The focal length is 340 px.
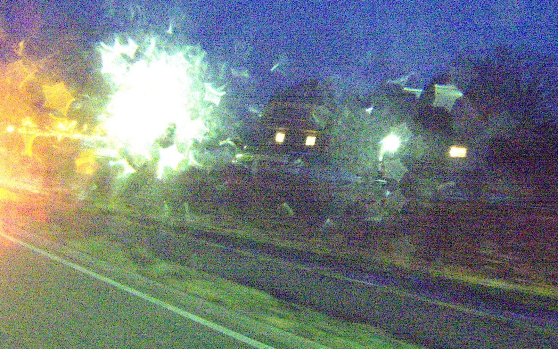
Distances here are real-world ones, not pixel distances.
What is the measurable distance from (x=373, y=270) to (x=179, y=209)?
763 cm

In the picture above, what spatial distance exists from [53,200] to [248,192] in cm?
769

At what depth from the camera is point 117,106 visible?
41.2 metres

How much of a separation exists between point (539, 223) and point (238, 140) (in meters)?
12.8

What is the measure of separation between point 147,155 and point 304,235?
30.2ft

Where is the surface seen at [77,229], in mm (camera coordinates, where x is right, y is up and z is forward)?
(-4318, -1145, 7201)

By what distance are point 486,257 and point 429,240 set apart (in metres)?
1.67

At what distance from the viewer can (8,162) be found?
15760 mm

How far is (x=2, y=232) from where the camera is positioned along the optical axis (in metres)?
6.94

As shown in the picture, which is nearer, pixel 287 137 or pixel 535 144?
pixel 535 144

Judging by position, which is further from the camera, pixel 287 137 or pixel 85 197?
pixel 287 137

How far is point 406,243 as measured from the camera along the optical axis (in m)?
11.3

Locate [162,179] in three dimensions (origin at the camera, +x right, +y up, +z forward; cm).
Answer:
(-477, -20, 1390)

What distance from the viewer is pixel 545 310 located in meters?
8.12

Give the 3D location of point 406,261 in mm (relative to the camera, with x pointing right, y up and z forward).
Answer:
(4156, -2739, 11170)

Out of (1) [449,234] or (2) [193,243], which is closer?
(2) [193,243]

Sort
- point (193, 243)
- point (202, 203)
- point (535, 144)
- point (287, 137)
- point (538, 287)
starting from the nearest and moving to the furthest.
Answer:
1. point (193, 243)
2. point (538, 287)
3. point (202, 203)
4. point (535, 144)
5. point (287, 137)

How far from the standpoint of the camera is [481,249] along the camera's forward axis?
425 inches

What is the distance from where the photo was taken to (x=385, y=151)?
154ft

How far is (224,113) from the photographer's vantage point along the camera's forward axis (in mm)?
15973

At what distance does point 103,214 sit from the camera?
11.9 meters

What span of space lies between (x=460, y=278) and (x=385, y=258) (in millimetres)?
2286

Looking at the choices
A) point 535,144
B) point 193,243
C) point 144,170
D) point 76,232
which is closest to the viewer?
point 76,232
